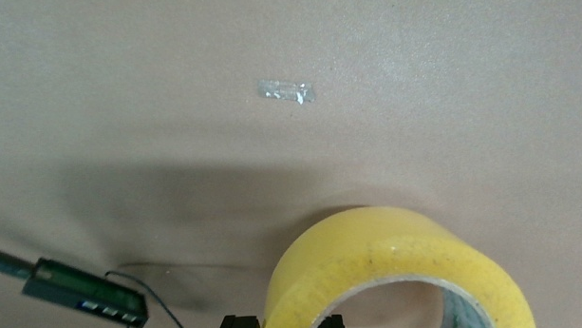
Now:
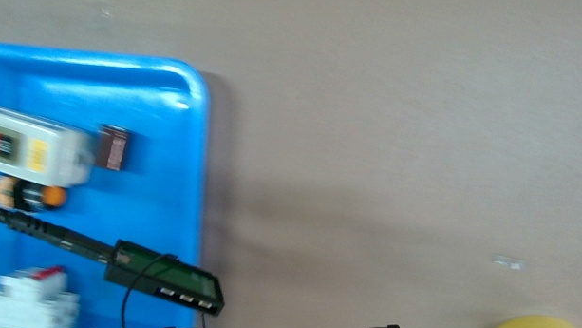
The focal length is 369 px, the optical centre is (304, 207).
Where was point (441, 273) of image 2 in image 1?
[172, 134]
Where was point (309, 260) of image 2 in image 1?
out of view
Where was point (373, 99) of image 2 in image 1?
out of view
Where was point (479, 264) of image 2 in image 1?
[237, 105]
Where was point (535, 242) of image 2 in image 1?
[325, 45]
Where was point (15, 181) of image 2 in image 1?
out of view
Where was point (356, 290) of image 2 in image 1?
[31, 193]
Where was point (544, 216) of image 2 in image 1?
out of view
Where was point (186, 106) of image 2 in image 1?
out of view
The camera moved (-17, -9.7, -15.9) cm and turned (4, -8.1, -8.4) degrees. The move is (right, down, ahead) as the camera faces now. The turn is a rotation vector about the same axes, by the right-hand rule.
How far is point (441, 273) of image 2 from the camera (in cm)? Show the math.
Match in image 1: (172, 134)
Lens distortion: small
Without the rotation = (172, 134) rotated by (-4, 8.1, 8.4) degrees = (239, 149)
Shift in x = 239 - 441 = -202 px
Pixels from centre = 239 - 304 = -65 px
Depth = (focal length · move right - pixels from centre · move ahead) / shift = (369 · (-17) - (-65) · (-15.9)) / (-202) = (-6273 - 1033.5) / (-202) = -7306.5 / (-202) = 36.2 cm
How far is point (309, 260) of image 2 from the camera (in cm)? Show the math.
Match in image 1: out of view, so can't triangulate
Estimated depth ≈ 37.8 cm
